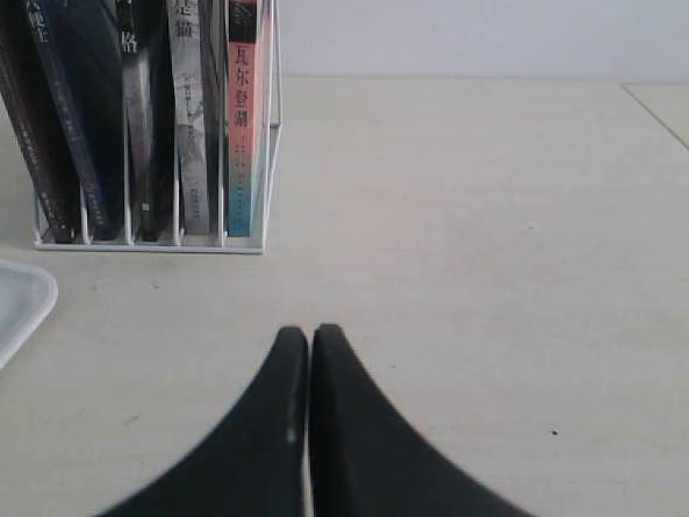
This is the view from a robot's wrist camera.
The straight-line distance between the gripper tips and the blue book near (x=71, y=88) is 12 inches.
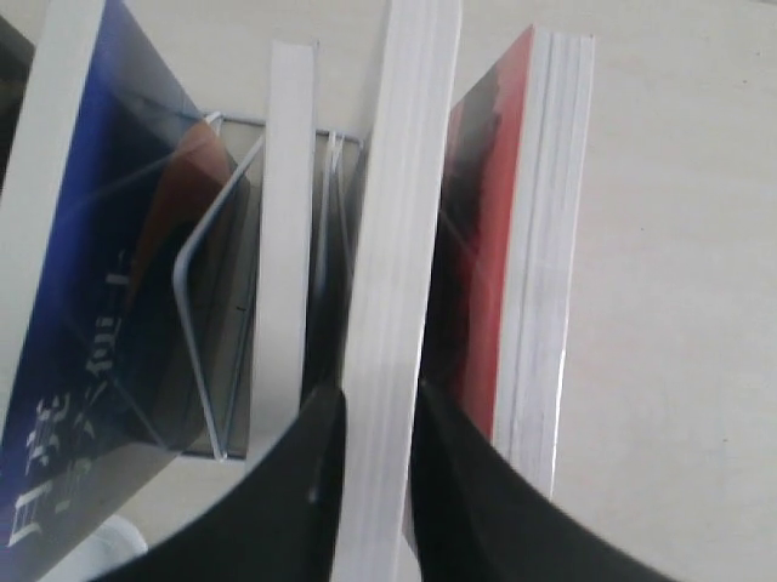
The straight-line distance between the gripper tips and the orange crescent near (x=182, y=173) is 5 inches.
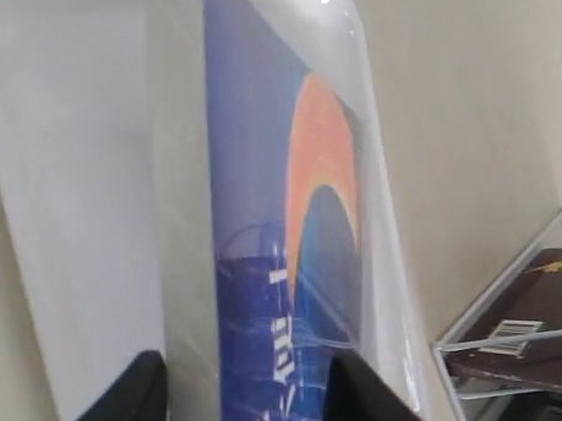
The straight-line distance between the gripper tips and the rack near (x=551, y=334) is 11 inches.
